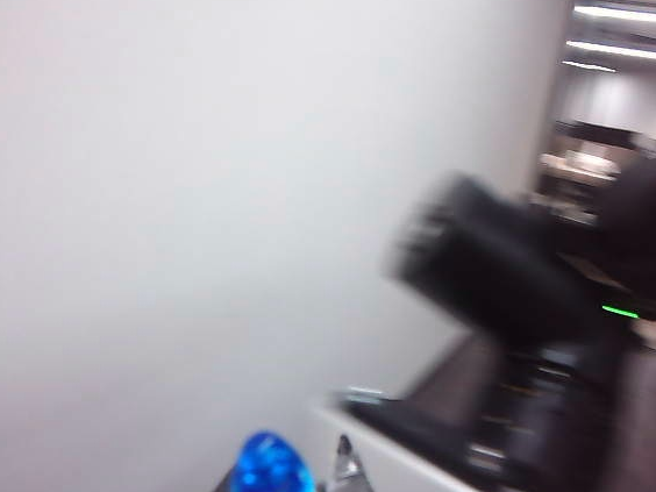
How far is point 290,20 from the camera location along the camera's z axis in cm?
83.8

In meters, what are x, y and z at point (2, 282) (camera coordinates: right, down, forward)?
(-0.356, 0.040, 0.599)

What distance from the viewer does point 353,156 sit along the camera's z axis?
1.09 meters

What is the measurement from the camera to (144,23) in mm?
647

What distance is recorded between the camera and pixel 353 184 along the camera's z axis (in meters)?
1.12

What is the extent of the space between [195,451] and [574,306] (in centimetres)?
89.7

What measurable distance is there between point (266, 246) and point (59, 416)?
408 mm

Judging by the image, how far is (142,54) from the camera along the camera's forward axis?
65.6cm

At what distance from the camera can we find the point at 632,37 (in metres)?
2.75

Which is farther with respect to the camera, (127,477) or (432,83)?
(432,83)

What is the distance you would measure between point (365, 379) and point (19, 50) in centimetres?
113.7

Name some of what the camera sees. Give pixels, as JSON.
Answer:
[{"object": "short blue cap", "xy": [270, 478]}]

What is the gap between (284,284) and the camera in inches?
40.56

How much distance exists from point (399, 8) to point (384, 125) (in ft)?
0.76

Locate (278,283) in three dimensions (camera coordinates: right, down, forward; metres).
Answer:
(-0.094, 0.071, 1.012)

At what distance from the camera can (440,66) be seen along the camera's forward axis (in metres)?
1.25

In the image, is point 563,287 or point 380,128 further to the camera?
point 380,128

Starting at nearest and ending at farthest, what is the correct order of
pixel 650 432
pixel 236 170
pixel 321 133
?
1. pixel 236 170
2. pixel 321 133
3. pixel 650 432
